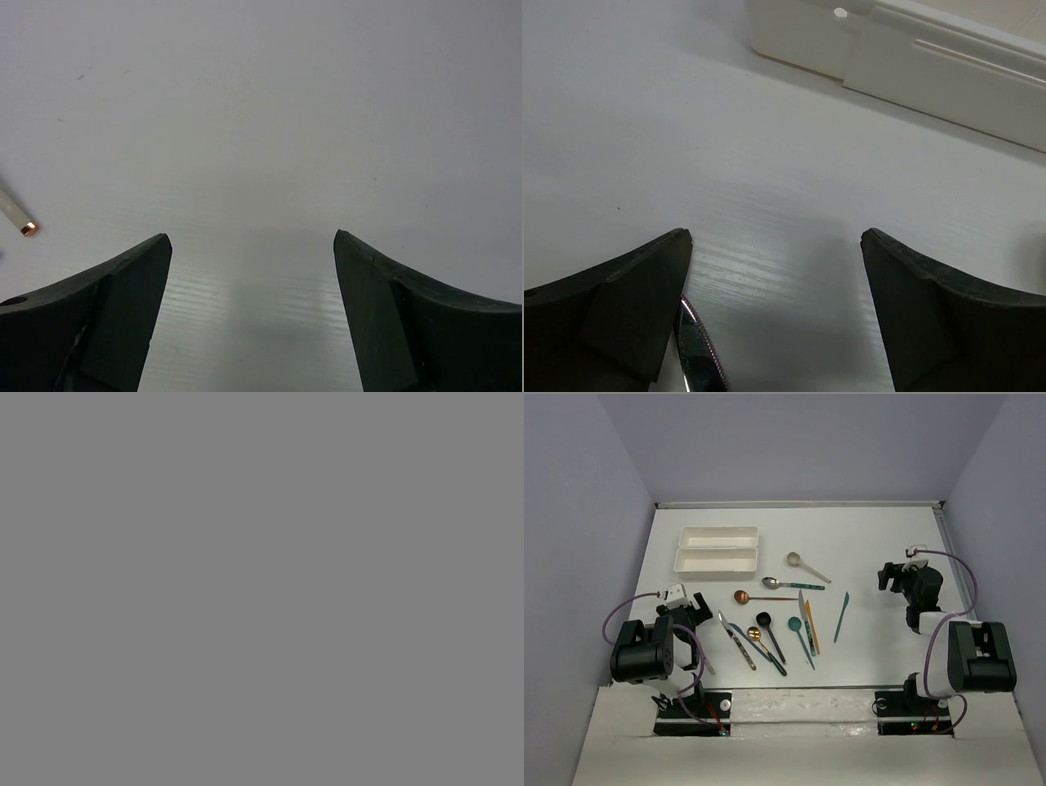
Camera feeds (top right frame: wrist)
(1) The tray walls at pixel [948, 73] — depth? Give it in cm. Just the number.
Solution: 16.1
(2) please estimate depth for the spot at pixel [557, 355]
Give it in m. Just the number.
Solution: 0.067
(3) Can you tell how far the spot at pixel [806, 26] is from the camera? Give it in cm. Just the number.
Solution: 16.0
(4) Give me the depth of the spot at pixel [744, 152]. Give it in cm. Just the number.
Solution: 17.1
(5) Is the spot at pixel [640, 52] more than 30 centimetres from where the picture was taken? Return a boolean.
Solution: false
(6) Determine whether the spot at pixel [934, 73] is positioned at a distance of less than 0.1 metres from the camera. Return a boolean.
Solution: false
